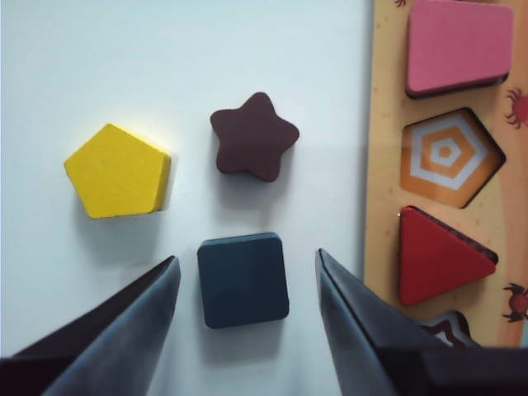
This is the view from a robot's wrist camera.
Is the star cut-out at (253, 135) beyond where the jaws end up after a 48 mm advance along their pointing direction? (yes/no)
no
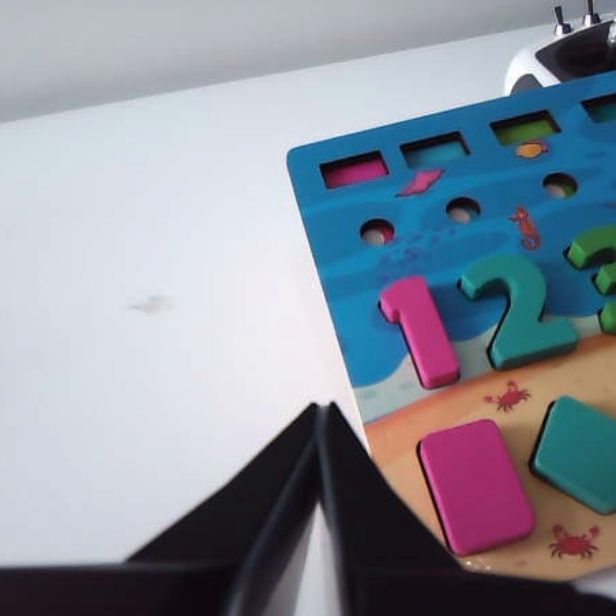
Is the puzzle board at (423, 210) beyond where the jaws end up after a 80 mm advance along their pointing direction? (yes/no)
yes
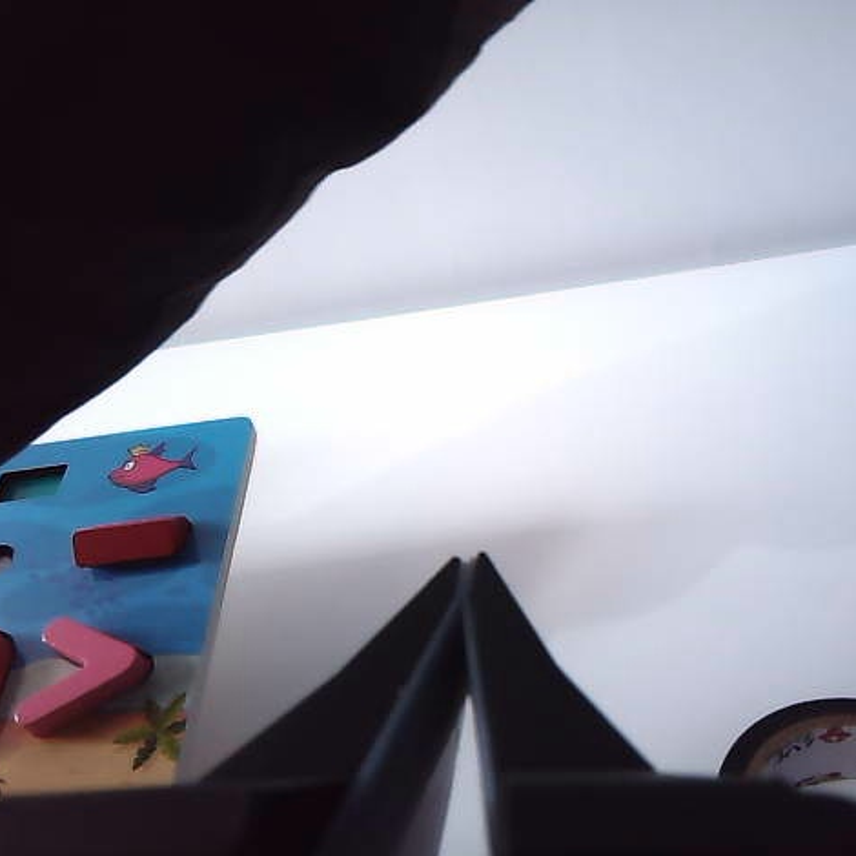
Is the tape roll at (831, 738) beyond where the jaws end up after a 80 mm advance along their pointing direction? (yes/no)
no
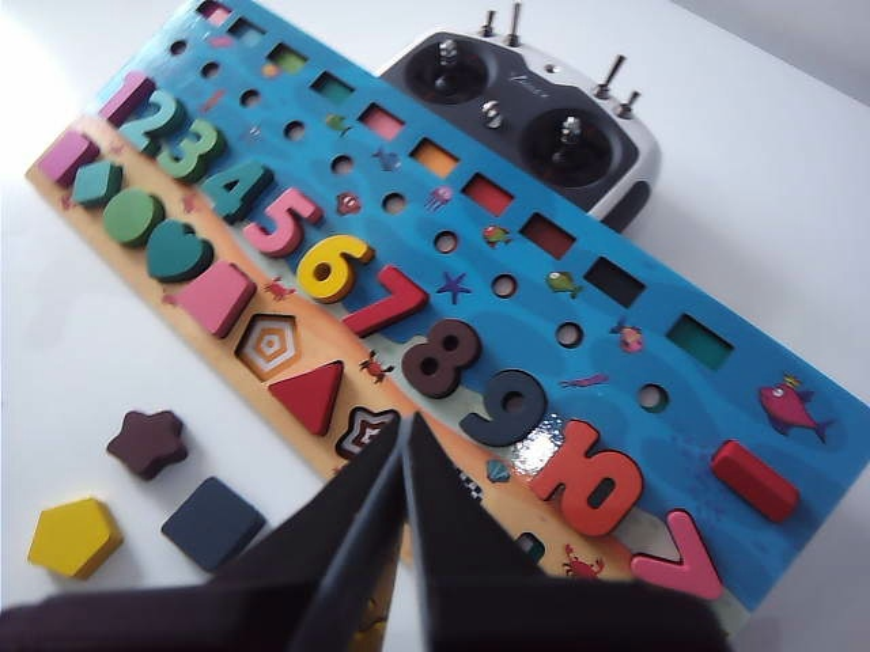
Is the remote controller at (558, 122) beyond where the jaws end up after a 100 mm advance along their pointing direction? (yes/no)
yes
